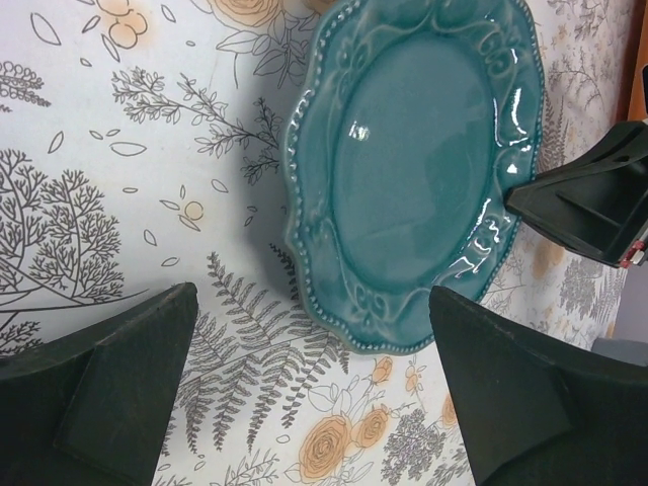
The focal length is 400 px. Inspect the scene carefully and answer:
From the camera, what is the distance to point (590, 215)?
0.878 feet

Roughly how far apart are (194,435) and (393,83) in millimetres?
189

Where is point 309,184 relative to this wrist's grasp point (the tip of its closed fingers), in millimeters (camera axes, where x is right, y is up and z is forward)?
(-1, 42, 8)

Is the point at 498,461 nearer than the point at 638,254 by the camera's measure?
Yes

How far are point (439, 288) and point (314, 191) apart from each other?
0.061 meters

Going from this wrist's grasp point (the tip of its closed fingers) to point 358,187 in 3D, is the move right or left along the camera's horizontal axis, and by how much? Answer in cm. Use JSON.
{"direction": "right", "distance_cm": 2.2}

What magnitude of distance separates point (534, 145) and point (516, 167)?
1.8 cm

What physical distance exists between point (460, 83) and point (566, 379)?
0.663 ft

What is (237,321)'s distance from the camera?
0.175m

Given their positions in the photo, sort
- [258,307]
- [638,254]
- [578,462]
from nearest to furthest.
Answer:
[578,462]
[258,307]
[638,254]

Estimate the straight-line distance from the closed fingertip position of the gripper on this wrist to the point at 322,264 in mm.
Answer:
23

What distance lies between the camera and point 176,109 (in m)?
0.142

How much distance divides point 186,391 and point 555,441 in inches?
5.41

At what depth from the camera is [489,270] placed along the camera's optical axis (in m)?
0.270

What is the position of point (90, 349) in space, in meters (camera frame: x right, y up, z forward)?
(-0.049, -0.022, 0.085)

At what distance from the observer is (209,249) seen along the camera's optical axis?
0.526 ft

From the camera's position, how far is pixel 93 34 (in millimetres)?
122

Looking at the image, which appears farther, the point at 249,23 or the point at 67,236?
the point at 249,23

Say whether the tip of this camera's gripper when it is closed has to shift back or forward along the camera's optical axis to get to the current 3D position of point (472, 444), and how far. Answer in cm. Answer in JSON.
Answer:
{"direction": "back", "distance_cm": 3.9}

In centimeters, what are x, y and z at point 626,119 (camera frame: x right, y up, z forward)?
(37.3, 15.2, 47.2)

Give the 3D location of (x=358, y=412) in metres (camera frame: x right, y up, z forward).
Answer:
(0.026, -0.102, 0.243)

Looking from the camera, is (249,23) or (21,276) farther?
(249,23)

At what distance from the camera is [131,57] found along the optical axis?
130 millimetres

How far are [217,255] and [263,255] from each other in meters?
0.023

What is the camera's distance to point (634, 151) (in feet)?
0.848

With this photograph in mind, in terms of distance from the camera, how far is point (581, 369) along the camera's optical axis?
0.072 meters

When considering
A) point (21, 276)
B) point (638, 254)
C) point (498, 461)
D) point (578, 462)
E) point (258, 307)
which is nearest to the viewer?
point (578, 462)
